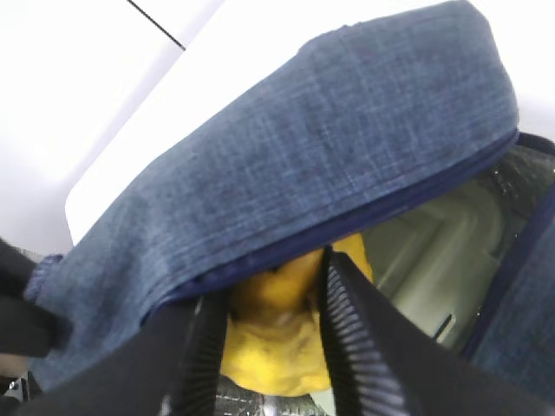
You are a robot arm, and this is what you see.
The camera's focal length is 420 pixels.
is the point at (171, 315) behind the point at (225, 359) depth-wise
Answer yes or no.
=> no
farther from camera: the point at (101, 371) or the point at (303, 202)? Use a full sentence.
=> Looking at the point at (101, 371) and the point at (303, 202), the one further back is the point at (303, 202).
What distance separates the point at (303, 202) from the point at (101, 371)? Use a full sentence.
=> A straight line from the point at (303, 202) to the point at (101, 371) would be 0.049 m long.
